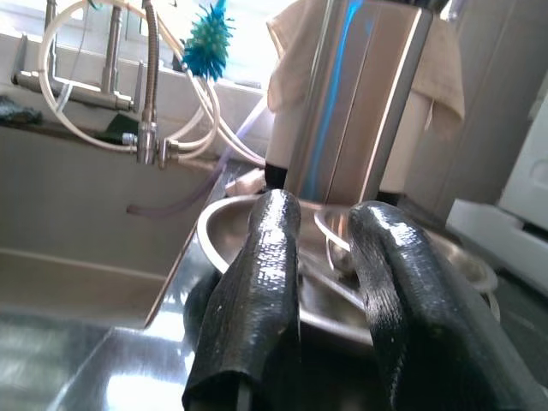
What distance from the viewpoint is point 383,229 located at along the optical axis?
78 millimetres

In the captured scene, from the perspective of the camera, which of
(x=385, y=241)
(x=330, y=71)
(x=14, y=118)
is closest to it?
(x=385, y=241)

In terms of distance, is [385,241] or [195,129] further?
[195,129]

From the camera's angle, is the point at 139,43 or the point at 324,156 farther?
the point at 139,43

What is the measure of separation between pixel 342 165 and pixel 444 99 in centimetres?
20.8

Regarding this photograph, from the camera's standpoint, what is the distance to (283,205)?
0.09 metres

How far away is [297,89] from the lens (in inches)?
18.20

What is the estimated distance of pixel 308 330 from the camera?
0.556ft

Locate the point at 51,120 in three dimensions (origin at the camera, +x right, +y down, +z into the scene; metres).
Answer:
(-0.383, -0.136, 0.579)

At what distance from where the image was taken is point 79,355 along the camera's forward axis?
0.461ft

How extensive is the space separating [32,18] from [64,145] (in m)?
0.28

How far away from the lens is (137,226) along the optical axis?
59.1 cm

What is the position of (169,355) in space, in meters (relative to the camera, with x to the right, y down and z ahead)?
(-0.048, 0.071, 0.153)

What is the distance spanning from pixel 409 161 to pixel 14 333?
19.42 inches

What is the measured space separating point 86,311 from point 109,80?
0.36m

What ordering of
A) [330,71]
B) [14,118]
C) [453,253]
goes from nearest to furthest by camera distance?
[453,253], [330,71], [14,118]

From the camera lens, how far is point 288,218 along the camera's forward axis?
3.30 inches

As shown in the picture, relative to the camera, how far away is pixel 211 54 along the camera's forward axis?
439 mm

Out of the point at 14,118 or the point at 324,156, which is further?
the point at 14,118

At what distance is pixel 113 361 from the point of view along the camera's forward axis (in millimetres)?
142

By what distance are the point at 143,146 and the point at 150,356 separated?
0.34 metres

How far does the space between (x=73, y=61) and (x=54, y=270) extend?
1.180ft

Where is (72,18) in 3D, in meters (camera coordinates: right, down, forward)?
(-0.323, -0.289, 0.538)
